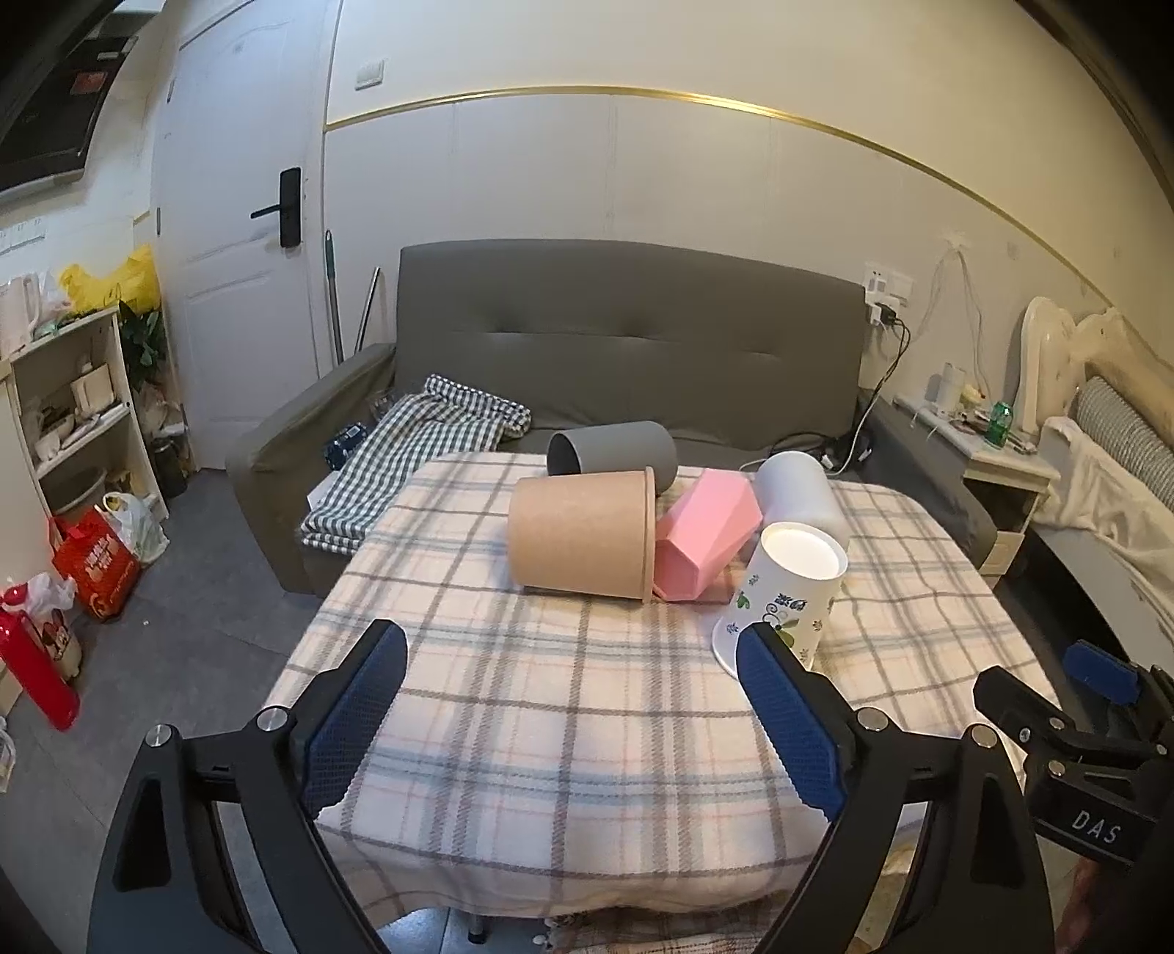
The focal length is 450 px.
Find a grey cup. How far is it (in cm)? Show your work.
Location: (633, 445)
Edges: (551, 439), (677, 462)
Size in the image = √((677 - 551)² + (462 - 439)²) = 128 px
Actual size ≈ 11.1 cm
Depth = focal length × actual size / size in the image = 450 × 11.1 / 128 = 39.0 cm
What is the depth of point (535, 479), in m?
0.294
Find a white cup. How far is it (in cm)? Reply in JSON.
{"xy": [797, 568], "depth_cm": 21.0}
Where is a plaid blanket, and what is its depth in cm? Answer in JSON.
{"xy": [446, 419], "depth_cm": 94.5}
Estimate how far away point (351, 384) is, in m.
0.912
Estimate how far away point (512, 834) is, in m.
0.163
